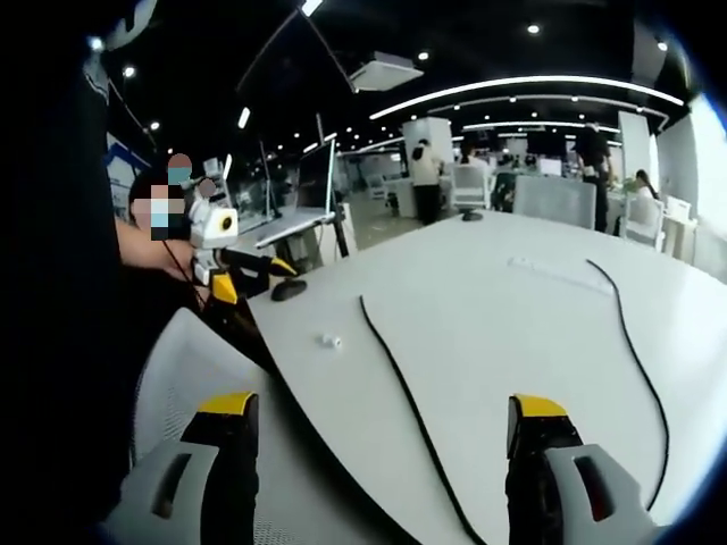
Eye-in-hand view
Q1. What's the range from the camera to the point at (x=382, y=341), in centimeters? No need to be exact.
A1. Seen from the camera, the point at (x=382, y=341) lies at a depth of 39 cm.

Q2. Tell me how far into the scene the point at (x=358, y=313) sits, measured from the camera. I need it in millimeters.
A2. From the viewpoint of this photo, the point at (x=358, y=313) is 477 mm away.

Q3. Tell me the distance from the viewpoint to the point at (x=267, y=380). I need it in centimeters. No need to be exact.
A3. From the lens, the point at (x=267, y=380) is about 36 cm away.

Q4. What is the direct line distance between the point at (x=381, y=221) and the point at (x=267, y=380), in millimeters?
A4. The estimated distance from the point at (x=267, y=380) to the point at (x=381, y=221) is 4109 mm.

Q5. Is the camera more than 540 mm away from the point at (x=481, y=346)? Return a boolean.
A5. false

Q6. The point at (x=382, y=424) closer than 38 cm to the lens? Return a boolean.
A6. true

